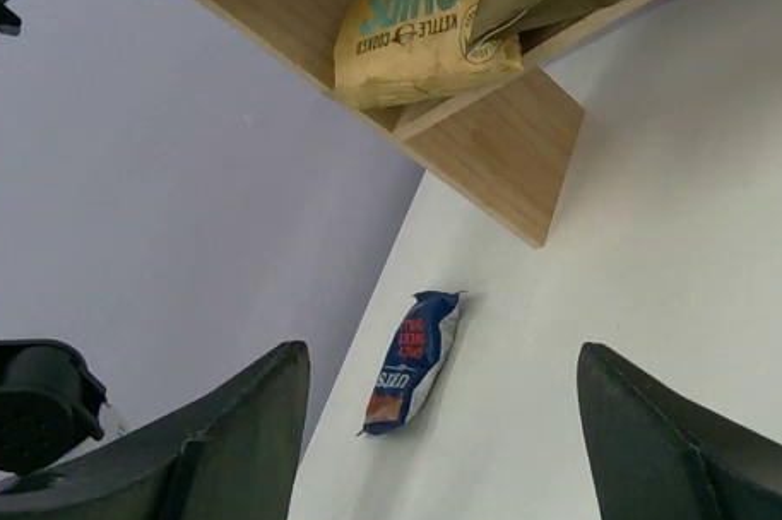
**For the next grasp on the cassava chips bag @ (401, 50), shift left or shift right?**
Left

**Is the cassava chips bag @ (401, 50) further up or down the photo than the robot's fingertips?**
Up

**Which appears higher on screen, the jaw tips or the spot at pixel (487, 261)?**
The spot at pixel (487, 261)

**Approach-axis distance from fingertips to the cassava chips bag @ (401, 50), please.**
39.3 cm

